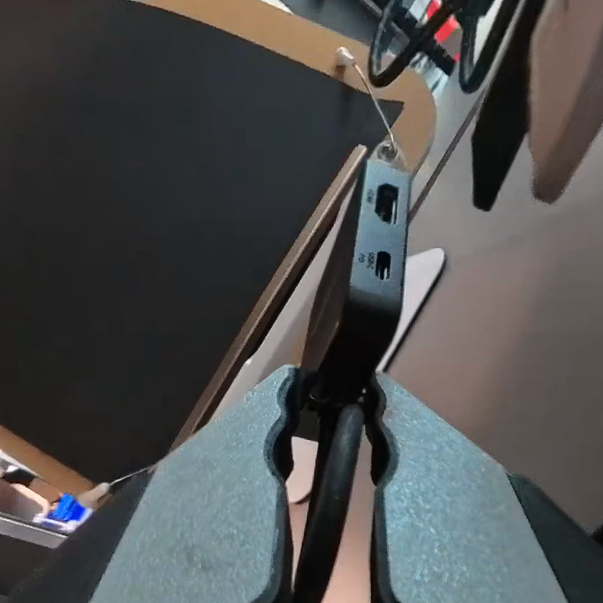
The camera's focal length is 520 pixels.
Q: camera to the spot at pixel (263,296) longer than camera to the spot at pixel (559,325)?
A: yes
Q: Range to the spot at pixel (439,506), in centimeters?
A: Estimated at 7.9 cm.
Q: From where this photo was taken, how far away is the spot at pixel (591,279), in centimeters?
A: Roughly 24.0 cm from the viewpoint.
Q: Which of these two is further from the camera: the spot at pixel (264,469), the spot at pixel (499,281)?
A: The spot at pixel (499,281) is the more distant one.
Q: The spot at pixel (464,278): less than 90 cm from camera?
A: yes
